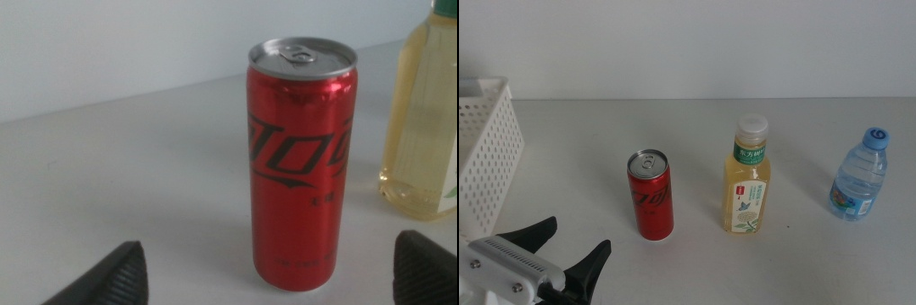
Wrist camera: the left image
**Question:** Which would be closer to the fingertips, the can at pixel column 301, row 162 or the tea bottle at pixel column 443, row 107?
**Answer:** The can

